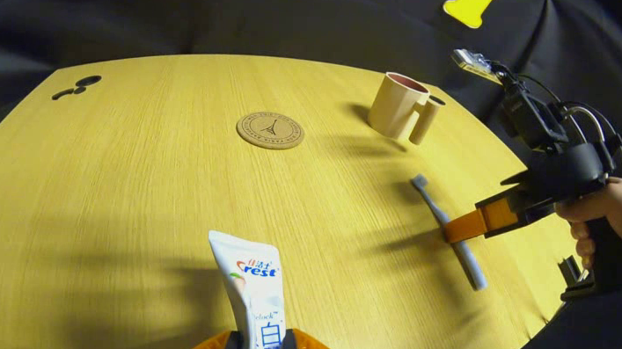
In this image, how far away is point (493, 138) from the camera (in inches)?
24.93

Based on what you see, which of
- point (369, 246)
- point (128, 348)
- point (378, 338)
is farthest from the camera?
point (369, 246)

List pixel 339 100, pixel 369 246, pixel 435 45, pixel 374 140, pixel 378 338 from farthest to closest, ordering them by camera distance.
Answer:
1. pixel 435 45
2. pixel 339 100
3. pixel 374 140
4. pixel 369 246
5. pixel 378 338

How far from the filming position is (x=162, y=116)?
1.150 ft

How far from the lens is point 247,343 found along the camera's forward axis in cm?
10.3

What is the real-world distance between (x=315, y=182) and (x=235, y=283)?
21.2 centimetres

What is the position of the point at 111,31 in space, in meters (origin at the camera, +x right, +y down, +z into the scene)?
(-0.398, -0.379, 0.419)

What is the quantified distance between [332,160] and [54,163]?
1.159ft

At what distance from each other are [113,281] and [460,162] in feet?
1.76

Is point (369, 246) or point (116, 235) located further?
point (369, 246)

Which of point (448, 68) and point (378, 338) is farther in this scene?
point (448, 68)

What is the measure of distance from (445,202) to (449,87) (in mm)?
668

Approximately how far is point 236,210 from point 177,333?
0.458 feet

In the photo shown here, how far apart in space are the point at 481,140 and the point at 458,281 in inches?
18.36

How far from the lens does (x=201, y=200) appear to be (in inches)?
10.08

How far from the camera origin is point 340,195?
315 mm

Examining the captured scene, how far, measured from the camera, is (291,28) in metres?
0.57

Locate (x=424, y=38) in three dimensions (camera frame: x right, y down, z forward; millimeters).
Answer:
(328, -436, 654)

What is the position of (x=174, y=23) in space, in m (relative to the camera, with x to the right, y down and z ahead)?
(-0.267, -0.386, 0.475)

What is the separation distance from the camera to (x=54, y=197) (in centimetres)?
20.0

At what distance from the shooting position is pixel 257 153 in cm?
33.6

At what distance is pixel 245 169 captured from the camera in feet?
1.01

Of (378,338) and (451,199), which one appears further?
(451,199)
